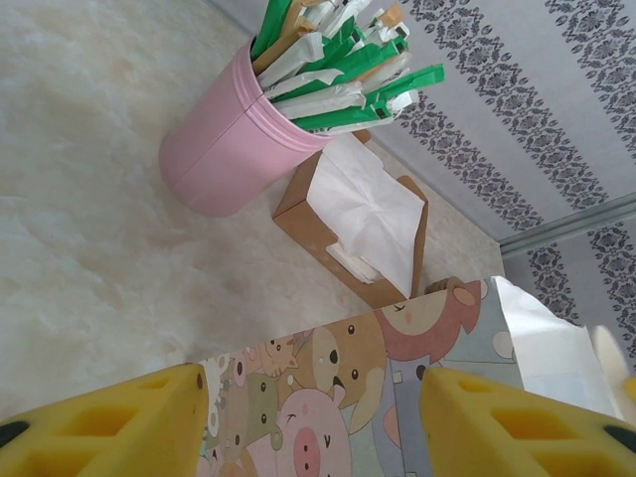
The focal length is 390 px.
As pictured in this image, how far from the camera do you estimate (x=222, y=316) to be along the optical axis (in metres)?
0.372

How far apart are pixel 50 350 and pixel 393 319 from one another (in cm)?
24.2

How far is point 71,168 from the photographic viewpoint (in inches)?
12.75

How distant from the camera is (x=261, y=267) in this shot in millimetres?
425

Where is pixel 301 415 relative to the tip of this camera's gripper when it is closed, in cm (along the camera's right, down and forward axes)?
(-0.6, 5.8, 11.3)

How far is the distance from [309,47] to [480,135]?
60.0cm

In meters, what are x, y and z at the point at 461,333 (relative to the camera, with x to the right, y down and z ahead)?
(0.059, 0.036, 0.153)

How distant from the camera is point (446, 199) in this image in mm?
885

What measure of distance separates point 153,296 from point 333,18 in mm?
262

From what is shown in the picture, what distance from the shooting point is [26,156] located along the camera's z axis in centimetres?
30.3

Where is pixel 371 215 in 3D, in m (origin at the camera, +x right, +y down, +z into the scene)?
(0.080, -0.036, 0.524)

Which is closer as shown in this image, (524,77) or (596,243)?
(524,77)

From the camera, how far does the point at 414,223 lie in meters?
0.594

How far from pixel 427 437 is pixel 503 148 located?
77.3 cm

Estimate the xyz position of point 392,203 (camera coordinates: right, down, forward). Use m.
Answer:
(0.118, -0.057, 0.572)

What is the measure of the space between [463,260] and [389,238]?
1.071 feet

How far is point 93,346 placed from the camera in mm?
290

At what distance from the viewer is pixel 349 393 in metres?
0.187

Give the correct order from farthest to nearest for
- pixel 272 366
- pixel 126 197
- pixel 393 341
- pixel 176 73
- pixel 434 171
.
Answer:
pixel 434 171, pixel 176 73, pixel 126 197, pixel 272 366, pixel 393 341

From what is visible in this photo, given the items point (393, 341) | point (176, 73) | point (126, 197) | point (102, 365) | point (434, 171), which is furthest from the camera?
point (434, 171)

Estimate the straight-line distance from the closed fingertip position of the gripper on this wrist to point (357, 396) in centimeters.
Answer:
9.9

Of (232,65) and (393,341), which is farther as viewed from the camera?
(232,65)

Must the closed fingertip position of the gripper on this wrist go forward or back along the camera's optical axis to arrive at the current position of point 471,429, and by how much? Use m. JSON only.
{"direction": "back", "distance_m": 0.028}

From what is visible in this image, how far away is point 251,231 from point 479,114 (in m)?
0.489

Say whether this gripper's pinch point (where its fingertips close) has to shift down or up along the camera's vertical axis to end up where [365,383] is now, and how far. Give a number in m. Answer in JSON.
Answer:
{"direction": "down", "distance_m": 0.031}

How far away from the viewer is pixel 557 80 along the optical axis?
2.027ft

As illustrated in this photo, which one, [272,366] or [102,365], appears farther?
[102,365]
